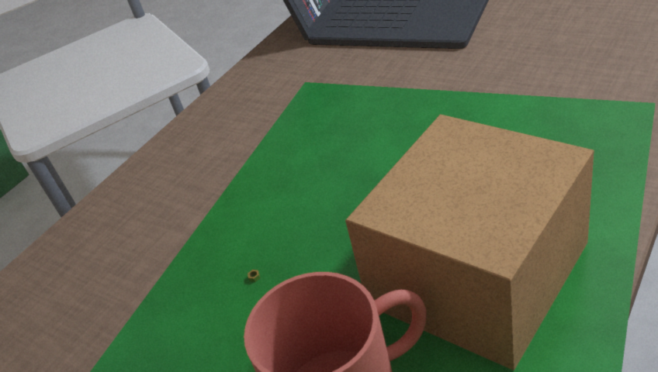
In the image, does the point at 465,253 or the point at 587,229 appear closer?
the point at 465,253

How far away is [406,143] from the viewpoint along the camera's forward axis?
0.700 meters

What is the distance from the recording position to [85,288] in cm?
63.4

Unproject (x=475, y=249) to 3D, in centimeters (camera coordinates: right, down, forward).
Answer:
(9.6, 4.1, 43.9)

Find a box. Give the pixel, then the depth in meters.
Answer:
[476,232], 0.450 meters

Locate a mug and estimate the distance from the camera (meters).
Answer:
[327, 326], 0.496 meters

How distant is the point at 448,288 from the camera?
461 millimetres

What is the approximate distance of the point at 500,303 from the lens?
17.15 inches

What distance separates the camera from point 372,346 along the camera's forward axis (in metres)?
0.411

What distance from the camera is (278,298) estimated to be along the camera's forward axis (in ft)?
1.515

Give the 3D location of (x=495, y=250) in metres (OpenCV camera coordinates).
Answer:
(0.108, 0.042, 0.435)

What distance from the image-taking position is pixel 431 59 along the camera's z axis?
819mm

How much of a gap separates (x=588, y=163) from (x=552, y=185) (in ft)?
0.132

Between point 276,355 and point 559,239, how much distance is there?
0.718 feet

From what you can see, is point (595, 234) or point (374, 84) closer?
point (595, 234)

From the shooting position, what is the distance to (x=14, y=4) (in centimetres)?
154.3

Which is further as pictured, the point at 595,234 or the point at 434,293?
the point at 595,234

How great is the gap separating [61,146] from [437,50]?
2.779ft

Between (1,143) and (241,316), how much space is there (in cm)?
171.3
